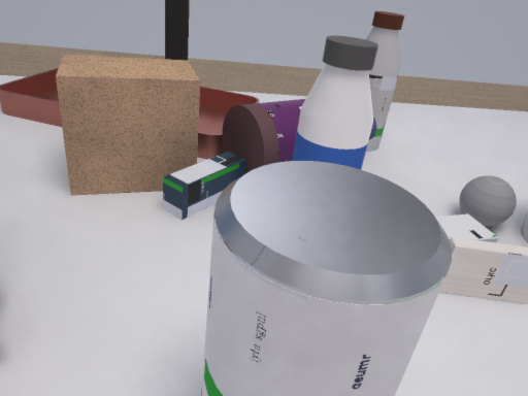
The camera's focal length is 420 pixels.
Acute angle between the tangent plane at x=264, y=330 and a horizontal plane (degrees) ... 90°
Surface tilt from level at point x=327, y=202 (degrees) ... 0°
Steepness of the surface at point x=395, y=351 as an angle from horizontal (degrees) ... 90°
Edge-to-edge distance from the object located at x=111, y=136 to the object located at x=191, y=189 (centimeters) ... 0.6 centimetres
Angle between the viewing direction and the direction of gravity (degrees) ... 60°
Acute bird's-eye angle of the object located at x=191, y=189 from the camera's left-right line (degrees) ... 53°
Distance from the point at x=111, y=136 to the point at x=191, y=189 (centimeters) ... 7.2 centimetres
